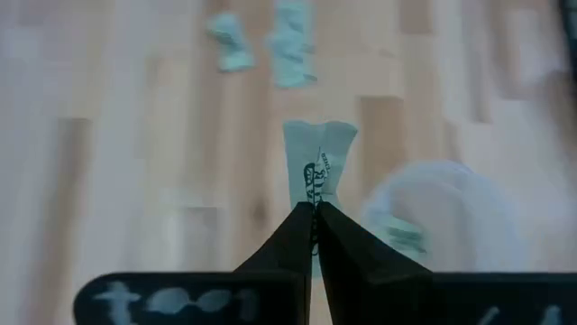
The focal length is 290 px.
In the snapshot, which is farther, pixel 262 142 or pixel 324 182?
pixel 262 142

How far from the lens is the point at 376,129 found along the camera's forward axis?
0.294 metres

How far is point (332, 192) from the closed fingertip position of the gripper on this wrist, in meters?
0.011

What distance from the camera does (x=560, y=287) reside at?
35mm

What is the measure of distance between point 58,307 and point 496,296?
0.327 m

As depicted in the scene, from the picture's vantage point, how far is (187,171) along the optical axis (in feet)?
0.909

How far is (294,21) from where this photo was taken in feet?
1.032

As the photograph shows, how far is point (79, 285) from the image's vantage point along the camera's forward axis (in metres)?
0.252

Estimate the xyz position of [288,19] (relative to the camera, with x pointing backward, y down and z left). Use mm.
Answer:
(-315, -158, 3)

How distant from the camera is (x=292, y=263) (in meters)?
0.062

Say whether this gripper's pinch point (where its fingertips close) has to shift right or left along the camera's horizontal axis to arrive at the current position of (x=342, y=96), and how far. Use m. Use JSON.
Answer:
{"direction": "right", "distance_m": 0.043}

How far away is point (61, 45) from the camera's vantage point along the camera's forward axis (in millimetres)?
299

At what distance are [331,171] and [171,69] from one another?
0.826 feet

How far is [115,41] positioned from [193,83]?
0.096 m

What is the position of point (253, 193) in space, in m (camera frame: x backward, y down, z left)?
(-0.275, 0.027, 0.035)

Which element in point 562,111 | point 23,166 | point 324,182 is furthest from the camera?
point 562,111

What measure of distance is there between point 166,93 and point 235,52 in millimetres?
82

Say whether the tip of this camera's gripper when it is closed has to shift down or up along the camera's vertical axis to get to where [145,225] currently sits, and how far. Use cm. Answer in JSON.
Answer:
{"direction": "down", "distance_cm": 3.5}

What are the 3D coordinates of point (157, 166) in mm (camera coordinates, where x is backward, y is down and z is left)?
(-277, 1, 127)

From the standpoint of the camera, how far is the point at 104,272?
10.05 inches

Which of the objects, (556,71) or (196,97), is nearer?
(196,97)

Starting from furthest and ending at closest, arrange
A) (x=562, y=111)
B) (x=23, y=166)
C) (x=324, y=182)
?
(x=562, y=111), (x=23, y=166), (x=324, y=182)

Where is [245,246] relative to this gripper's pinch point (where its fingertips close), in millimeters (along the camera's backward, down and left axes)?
(-155, 54, 51)

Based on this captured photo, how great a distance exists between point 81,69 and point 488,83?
0.425 m

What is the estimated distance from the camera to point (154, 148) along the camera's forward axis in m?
0.280

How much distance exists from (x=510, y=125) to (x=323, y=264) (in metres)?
0.311

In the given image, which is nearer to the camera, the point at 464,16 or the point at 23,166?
the point at 23,166
